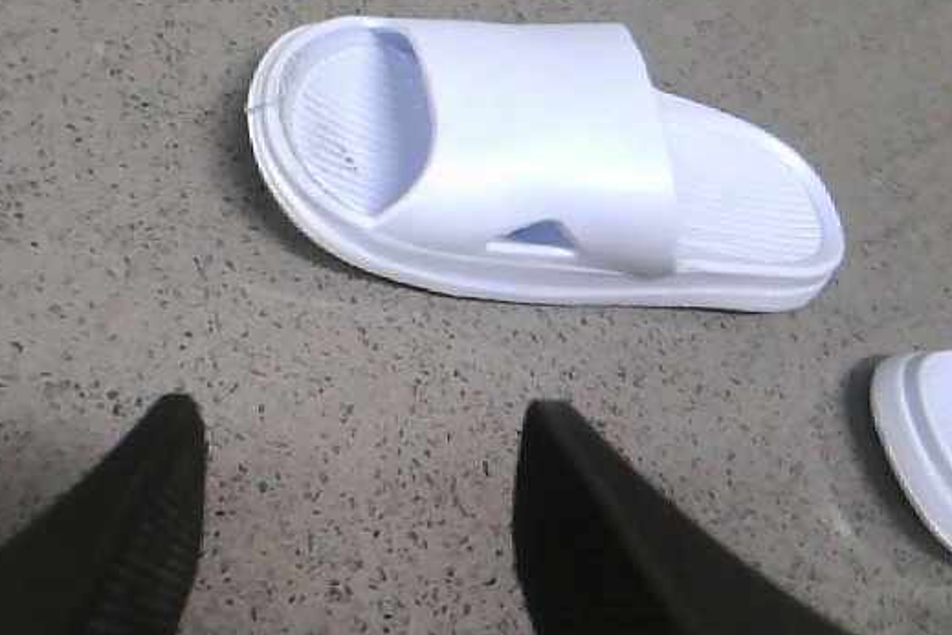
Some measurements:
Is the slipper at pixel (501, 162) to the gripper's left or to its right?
right

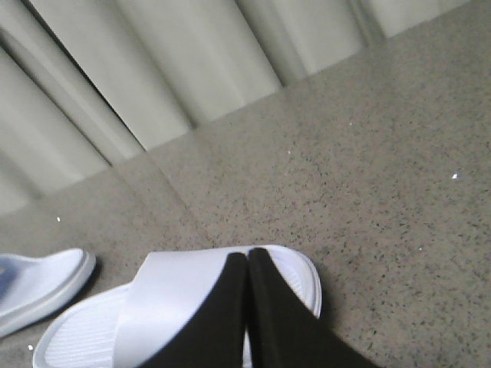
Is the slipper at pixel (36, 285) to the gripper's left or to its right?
left

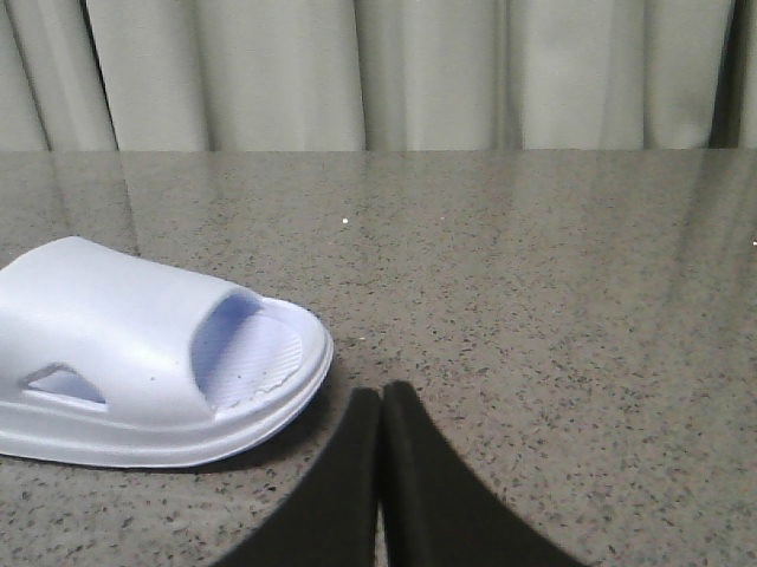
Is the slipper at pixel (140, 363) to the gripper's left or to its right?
left

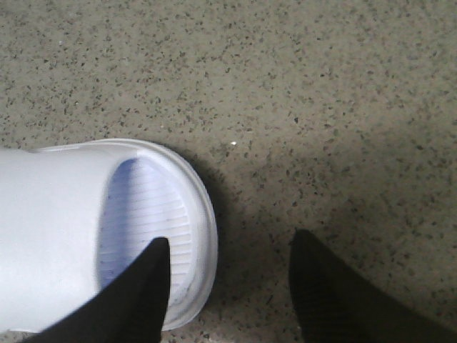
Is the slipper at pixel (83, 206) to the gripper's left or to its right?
left

